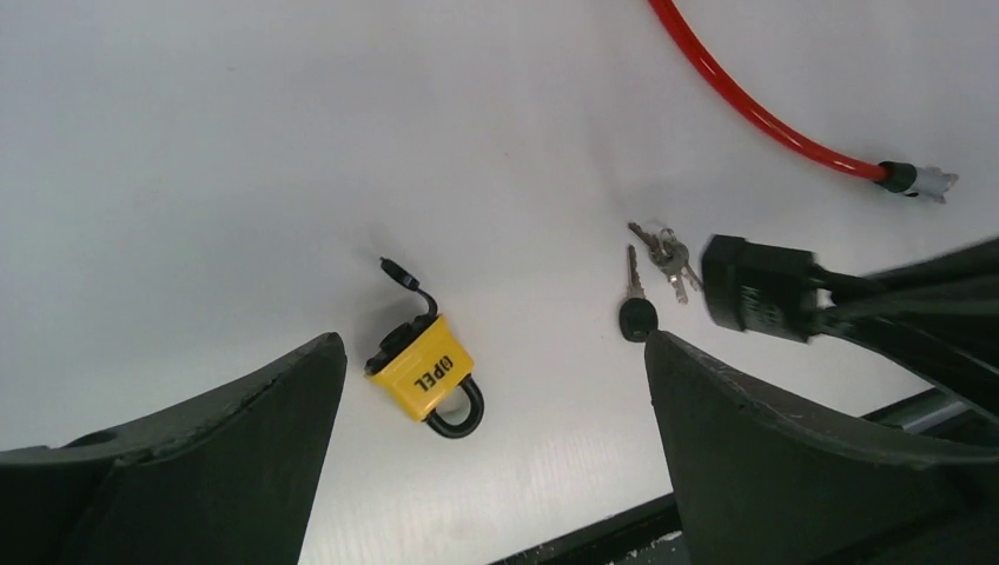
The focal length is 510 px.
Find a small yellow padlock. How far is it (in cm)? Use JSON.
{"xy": [421, 365], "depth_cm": 25.1}
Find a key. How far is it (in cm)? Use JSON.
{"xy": [636, 314], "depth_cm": 32.4}
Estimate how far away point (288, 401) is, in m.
0.11
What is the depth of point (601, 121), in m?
0.34
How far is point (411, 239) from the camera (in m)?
0.28
